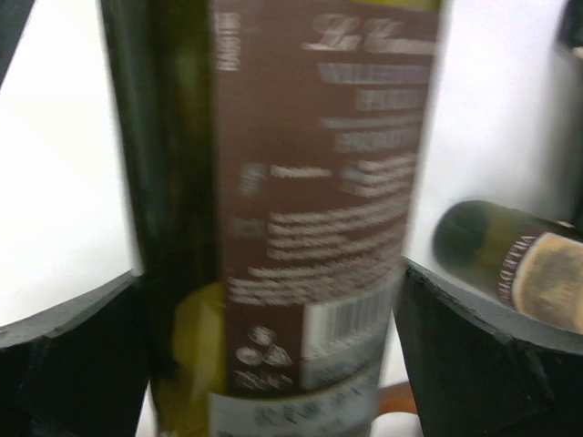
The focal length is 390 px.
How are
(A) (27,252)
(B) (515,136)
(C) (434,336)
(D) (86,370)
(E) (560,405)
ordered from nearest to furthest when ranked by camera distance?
(E) (560,405) < (D) (86,370) < (C) (434,336) < (A) (27,252) < (B) (515,136)

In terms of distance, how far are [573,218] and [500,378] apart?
449 millimetres

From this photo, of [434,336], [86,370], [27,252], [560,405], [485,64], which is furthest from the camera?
[485,64]

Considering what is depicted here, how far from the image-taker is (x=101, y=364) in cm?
9.3

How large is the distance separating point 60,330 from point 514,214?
32.7cm

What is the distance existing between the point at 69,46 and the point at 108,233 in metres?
0.11

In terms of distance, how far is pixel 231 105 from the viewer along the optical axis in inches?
2.45

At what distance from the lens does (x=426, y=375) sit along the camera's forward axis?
0.11m

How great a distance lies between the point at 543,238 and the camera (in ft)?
0.91

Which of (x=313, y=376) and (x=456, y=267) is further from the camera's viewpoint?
(x=456, y=267)

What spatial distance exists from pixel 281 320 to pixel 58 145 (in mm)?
192

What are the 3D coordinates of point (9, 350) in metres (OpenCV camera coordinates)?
(-0.046, 0.022, 0.063)

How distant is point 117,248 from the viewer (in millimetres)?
243

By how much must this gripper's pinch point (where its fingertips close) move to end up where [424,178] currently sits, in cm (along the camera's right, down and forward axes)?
(11.7, -5.0, 18.3)

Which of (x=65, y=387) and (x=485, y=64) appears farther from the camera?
(x=485, y=64)

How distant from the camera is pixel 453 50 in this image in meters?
0.31

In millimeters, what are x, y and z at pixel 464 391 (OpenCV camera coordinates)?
(39, 39, 89)

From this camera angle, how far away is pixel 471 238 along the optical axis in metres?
0.32

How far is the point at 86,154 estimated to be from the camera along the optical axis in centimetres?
22.1

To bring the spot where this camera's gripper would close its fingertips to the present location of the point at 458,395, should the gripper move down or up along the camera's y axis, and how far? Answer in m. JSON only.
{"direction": "down", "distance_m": 0.024}

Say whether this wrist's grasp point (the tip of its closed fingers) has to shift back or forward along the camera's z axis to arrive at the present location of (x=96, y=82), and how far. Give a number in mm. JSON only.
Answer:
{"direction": "forward", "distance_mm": 64}

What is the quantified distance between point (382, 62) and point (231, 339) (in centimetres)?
6.4

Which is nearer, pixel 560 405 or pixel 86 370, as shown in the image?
pixel 560 405

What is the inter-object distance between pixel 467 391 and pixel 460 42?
0.966ft

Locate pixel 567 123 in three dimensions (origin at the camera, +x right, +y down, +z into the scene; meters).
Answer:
(0.270, -0.093, 0.388)

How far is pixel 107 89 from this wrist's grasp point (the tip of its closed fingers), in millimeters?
148

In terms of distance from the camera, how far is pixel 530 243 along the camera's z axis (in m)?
0.28
